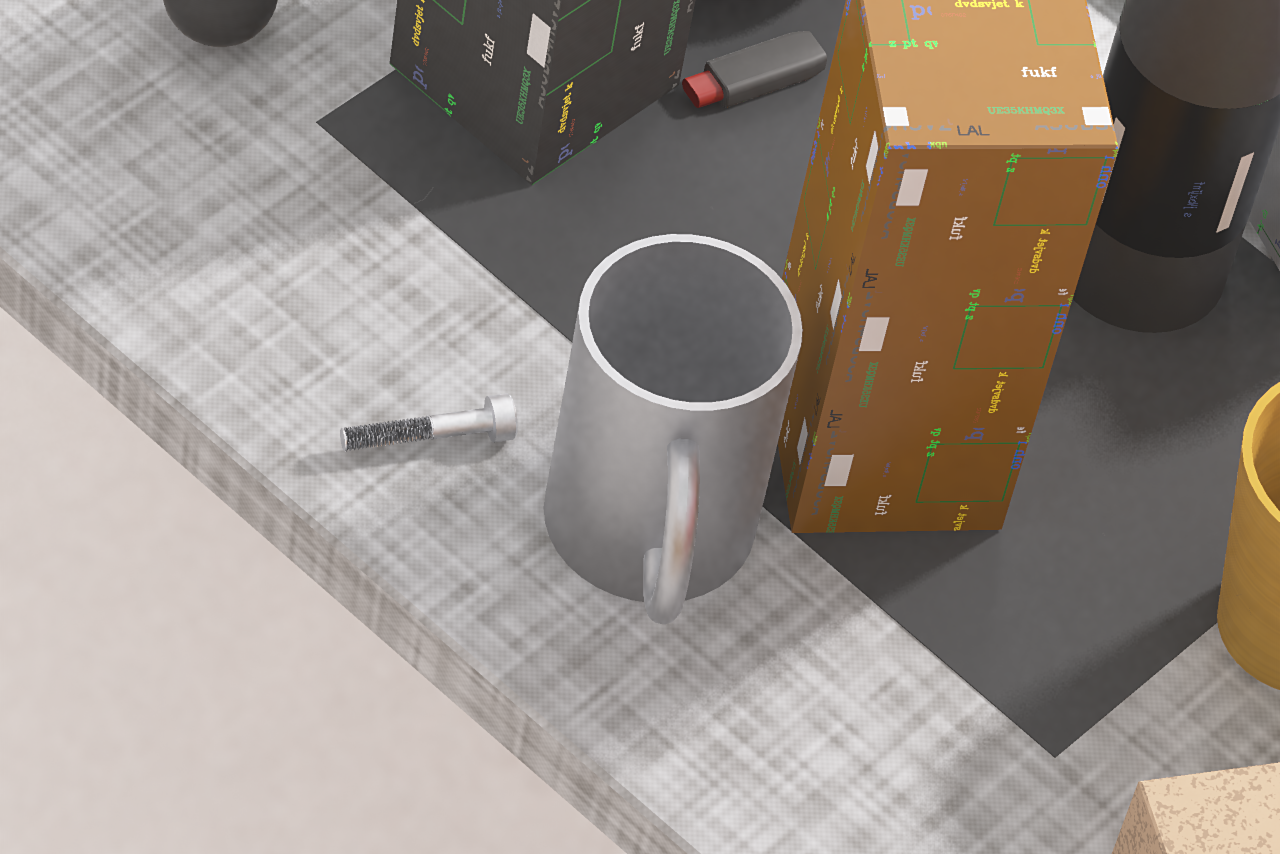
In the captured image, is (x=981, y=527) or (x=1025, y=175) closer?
(x=1025, y=175)

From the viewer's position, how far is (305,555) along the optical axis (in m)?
1.56

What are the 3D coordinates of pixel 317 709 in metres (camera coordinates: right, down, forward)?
(-0.172, 0.151, 2.600)

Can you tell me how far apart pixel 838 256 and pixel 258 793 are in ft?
3.72

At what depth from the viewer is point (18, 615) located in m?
2.61

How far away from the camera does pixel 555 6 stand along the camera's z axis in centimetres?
157.4

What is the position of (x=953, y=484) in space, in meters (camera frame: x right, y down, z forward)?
(0.100, 0.018, 1.555)

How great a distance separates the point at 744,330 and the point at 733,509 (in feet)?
0.19

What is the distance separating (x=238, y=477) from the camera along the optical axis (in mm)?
1566

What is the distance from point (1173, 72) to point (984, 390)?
0.395ft

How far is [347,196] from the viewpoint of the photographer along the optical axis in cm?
163.2

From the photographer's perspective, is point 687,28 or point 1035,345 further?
point 687,28

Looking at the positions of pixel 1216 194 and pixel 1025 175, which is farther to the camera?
pixel 1216 194

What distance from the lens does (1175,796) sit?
1.47 meters

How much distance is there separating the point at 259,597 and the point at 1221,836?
123.6cm

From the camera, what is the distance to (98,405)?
2705 mm

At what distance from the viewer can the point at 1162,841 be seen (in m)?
1.46
